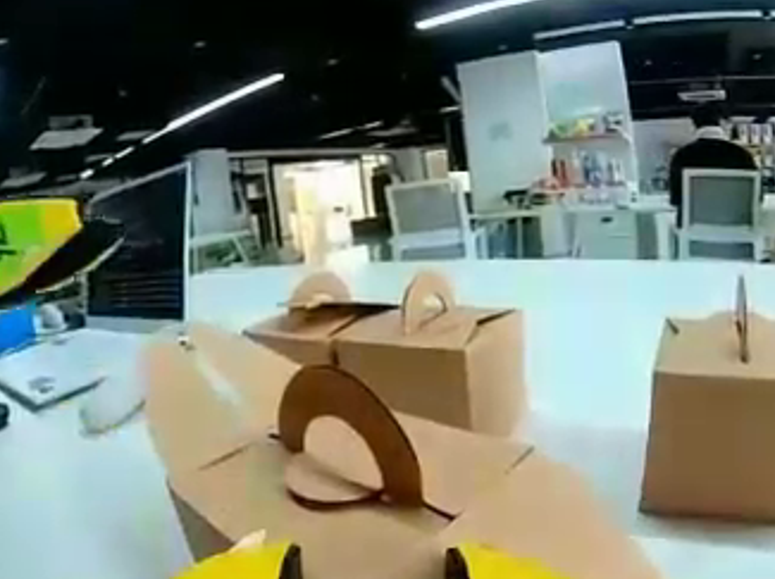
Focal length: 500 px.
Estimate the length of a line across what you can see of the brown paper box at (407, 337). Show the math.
True size: about 19.2 cm
Edge pixels: (299, 286), (526, 393)
Size in pixels = sqrt((526 - 299)^2 + (393 - 286)^2) = 251 px
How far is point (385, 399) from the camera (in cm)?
32.2
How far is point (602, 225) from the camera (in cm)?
293.4
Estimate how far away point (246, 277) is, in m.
1.311
